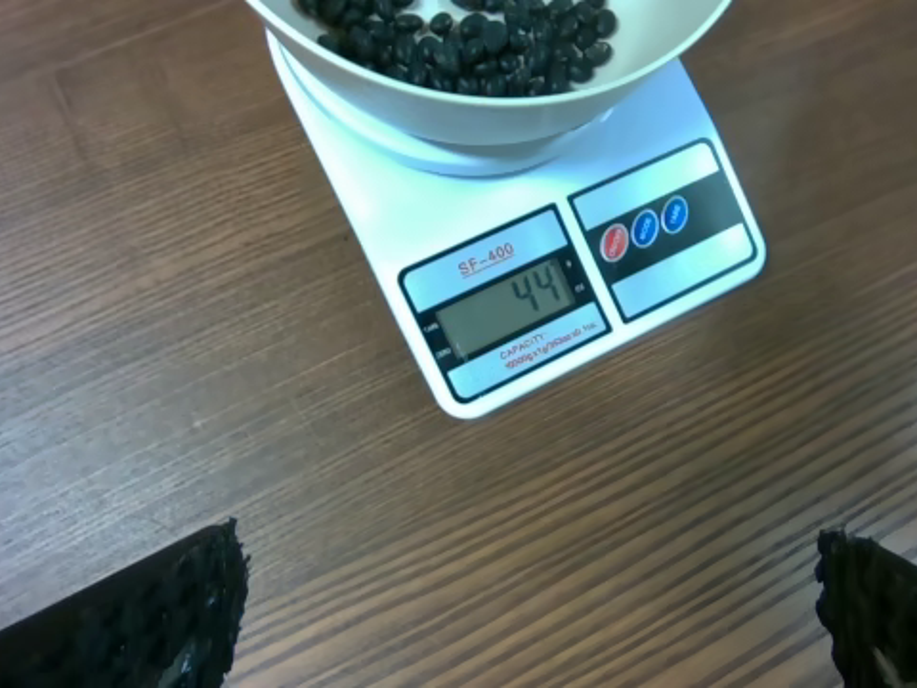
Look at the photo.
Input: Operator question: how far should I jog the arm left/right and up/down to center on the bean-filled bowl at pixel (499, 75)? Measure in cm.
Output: 1.7 left, 6.2 up
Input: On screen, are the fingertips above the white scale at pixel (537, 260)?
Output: no
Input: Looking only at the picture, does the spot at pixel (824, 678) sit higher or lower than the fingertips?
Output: lower
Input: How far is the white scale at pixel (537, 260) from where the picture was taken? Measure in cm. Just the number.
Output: 24.2
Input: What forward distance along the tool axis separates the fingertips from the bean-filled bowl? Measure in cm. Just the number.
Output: 16.8
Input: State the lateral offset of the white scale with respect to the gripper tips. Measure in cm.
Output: 0.3 left
